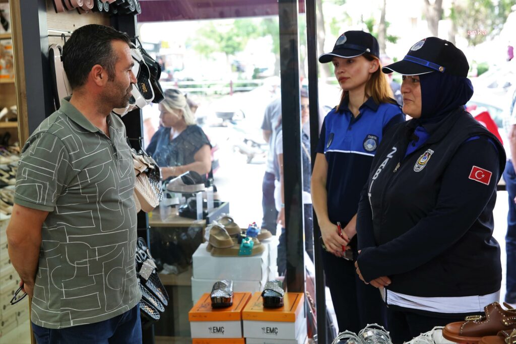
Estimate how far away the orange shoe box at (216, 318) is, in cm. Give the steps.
Endpoints: (191, 338), (251, 293)
Actual size ≈ 38.9 cm
Apparent size = √((251 - 191)² + (338 - 293)²) = 75 px
Focal length ≈ 550 px
Depth = focal length × actual size / apparent size = 550 × 38.9 / 75 = 285.3 cm
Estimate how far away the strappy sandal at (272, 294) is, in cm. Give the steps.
Endpoints: (273, 280), (272, 309)
Actual size ≈ 15.4 cm
Apparent size = √((273 - 272)² + (309 - 280)²) = 29 px
Depth = focal length × actual size / apparent size = 550 × 15.4 / 29 = 292.1 cm
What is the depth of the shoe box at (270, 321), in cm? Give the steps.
Endpoints: (242, 319), (306, 319)
Actual size ≈ 33.2 cm
Apparent size = 306 - 242 = 64 px
Depth = focal length × actual size / apparent size = 550 × 33.2 / 64 = 285.3 cm
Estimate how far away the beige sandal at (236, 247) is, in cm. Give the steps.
Endpoints: (210, 253), (264, 245)
Actual size ≈ 31.8 cm
Apparent size = √((264 - 210)² + (253 - 245)²) = 55 px
Depth = focal length × actual size / apparent size = 550 × 31.8 / 55 = 318.0 cm
